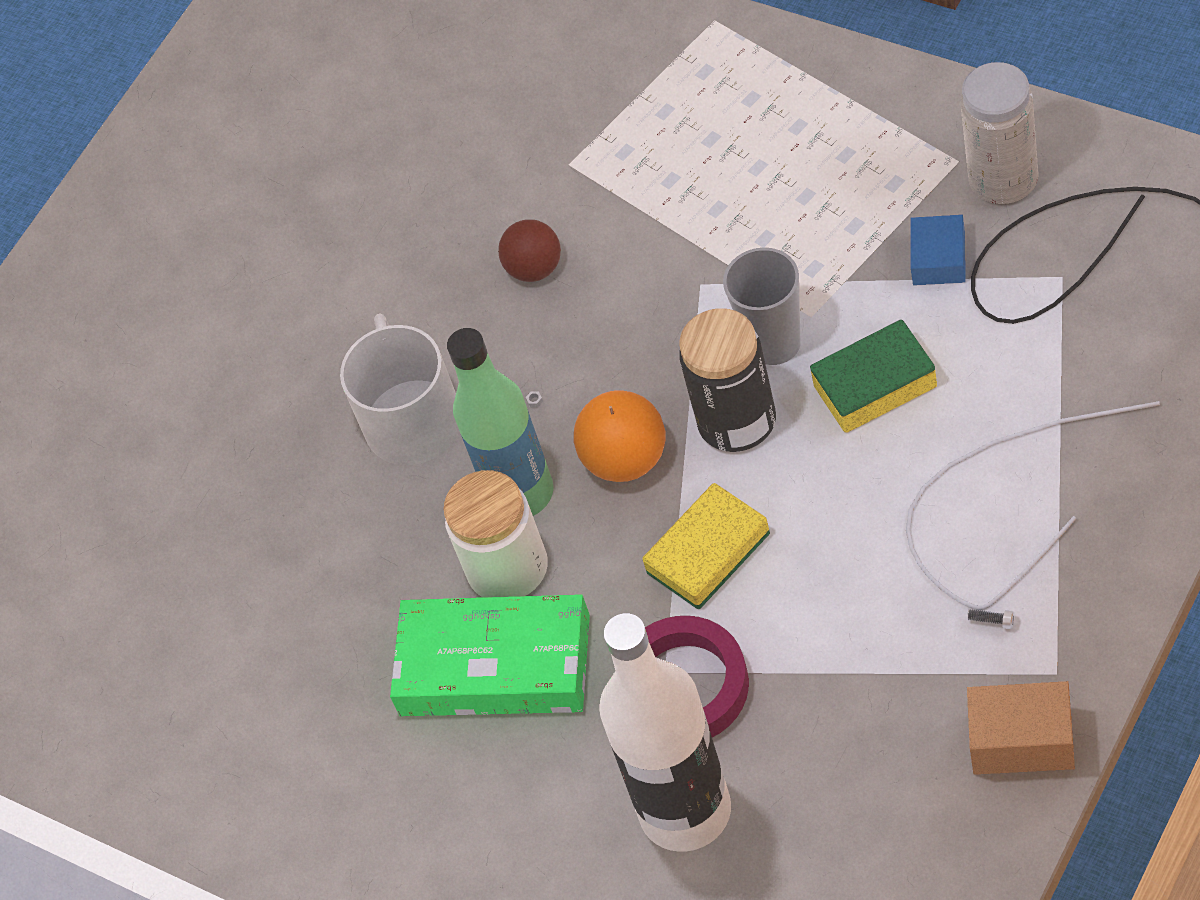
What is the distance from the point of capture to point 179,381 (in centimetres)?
269.8

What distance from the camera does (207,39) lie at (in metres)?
2.916

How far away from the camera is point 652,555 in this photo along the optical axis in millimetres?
2483

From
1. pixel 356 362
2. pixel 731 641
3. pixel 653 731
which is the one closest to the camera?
pixel 653 731

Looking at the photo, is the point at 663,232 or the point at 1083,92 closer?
the point at 663,232

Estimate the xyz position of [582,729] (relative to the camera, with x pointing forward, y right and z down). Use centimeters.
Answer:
(243.8, -1.4, 23.1)

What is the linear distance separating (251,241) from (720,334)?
0.536 m

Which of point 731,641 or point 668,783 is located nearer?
point 668,783

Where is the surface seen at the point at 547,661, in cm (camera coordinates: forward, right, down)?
(243.5, -4.3, 17.5)

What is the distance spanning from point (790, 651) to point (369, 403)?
0.462m

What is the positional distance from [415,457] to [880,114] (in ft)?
1.780

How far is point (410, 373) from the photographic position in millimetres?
2639

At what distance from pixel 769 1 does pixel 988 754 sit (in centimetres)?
190.8

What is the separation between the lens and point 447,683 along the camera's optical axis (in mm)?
2440

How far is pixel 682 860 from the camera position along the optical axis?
236.0cm

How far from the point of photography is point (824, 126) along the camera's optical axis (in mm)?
2726

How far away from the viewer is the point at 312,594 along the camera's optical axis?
2.552 meters
